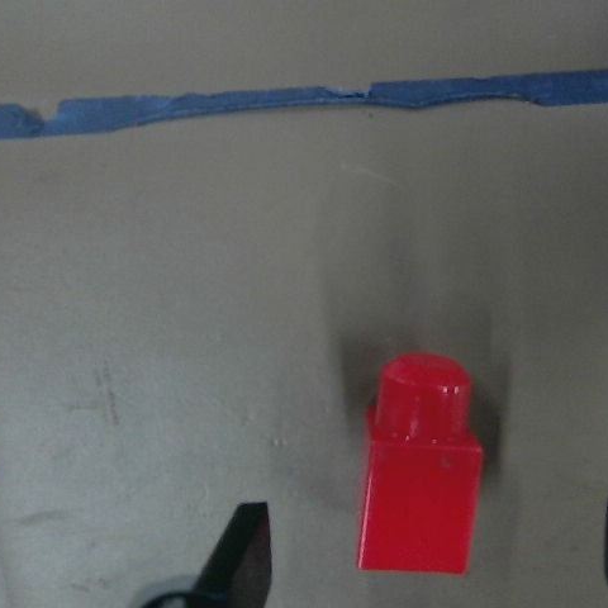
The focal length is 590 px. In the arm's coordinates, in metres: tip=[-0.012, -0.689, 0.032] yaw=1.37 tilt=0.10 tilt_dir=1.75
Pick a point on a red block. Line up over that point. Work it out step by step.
Red block: at (423, 471)
Going straight down, the gripper lands at: (434, 516)
Error right in the image: about -0.003 m
Error up in the image: about 0.014 m
Image right, in the arm's axes = (cos(yaw), sin(yaw)) = (cos(1.37), sin(1.37)) = (0.199, 0.980)
Image up, in the arm's axes = (-sin(yaw), cos(yaw)) = (-0.980, 0.199)
Move = error right * image right + error up * image up = -0.003 * (0.199, 0.980) + 0.014 * (-0.980, 0.199) = (-0.014, 0.000) m
New position = tip + move = (-0.012, -0.689) + (-0.014, 0.000) = (-0.026, -0.689) m
Length of the move = sqrt((-0.014)^2 + 0.000^2) = 0.014 m
Lined up before the move (within 0.02 m)? 0.014 < 0.02, so yes
